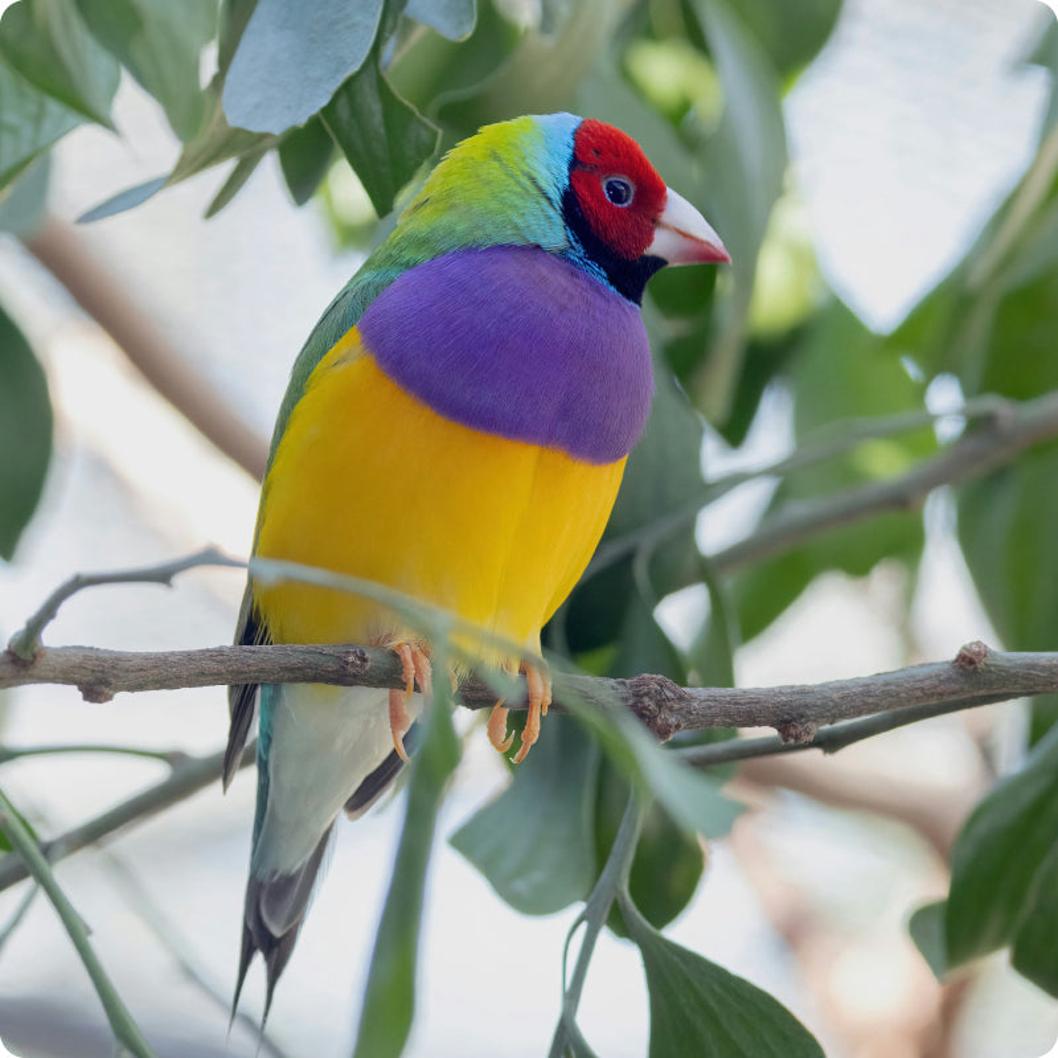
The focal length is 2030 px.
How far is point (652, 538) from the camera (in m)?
0.286
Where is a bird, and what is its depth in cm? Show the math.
Location: (448, 464)
Edge pixels: (237, 1000), (594, 121)
Size in pixels = sqrt((594 - 237)^2 + (1000 - 121)^2) = 949 px
Real size: about 12.3 cm
Depth = focal length * real size / size in pixels = 2030 * 12.3 / 949 = 26.3 cm
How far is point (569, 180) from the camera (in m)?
0.283
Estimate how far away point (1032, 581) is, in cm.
31.5
